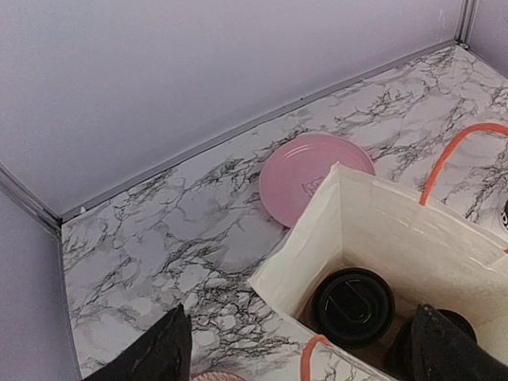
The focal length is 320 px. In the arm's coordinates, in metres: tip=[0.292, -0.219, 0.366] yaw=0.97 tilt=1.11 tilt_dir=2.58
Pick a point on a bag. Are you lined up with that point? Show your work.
Bag: at (366, 222)
Spot straight below the gripper: (325, 366)
Gap right in the picture ≈ 0.046 m
Gap up in the picture ≈ 0.114 m
Picture right, in the arm's axes = (cos(yaw), sin(yaw)) = (cos(0.97), sin(0.97)) = (0.565, 0.825)
Picture up, in the arm's axes = (-sin(yaw), cos(yaw)) = (-0.825, 0.565)
Move = gap right × picture right + gap up × picture up = 0.046 × (0.565, 0.825) + 0.114 × (-0.825, 0.565) = (-0.068, 0.102) m
Goal = tip + move = (0.292, -0.219) + (-0.068, 0.102) = (0.224, -0.117) m
Length of the move = √((-0.068)² + 0.102²) = 0.123 m
Lined up (within 0.02 m)? 0.123 ≥ 0.02, so no
